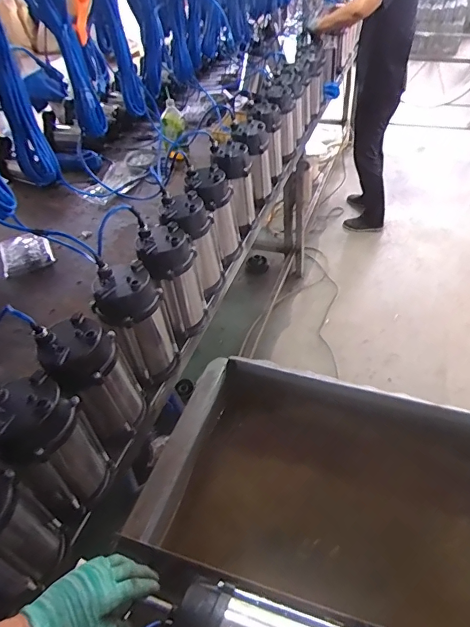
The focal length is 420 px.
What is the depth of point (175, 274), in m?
0.94
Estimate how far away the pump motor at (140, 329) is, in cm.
90.1
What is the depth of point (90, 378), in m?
0.75
